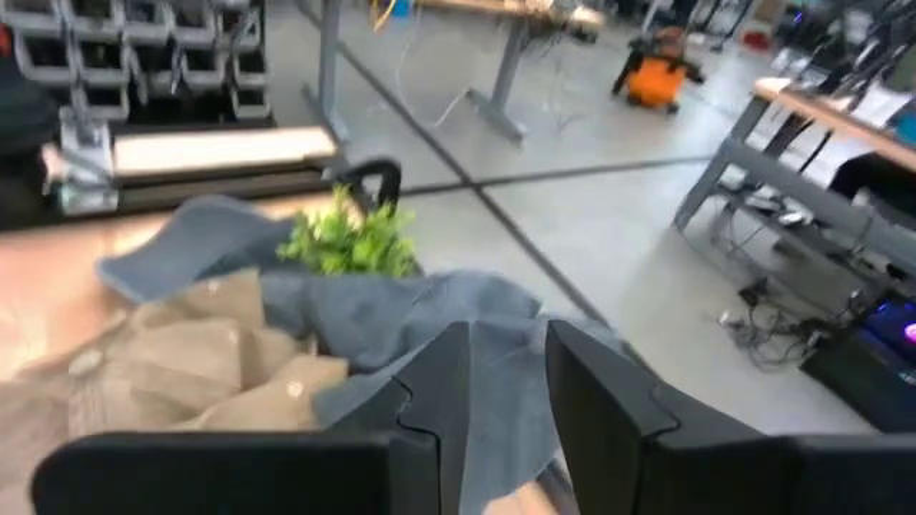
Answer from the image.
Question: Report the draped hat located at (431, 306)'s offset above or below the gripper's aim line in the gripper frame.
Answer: 9.4 centimeters down

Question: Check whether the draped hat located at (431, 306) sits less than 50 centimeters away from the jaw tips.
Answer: yep

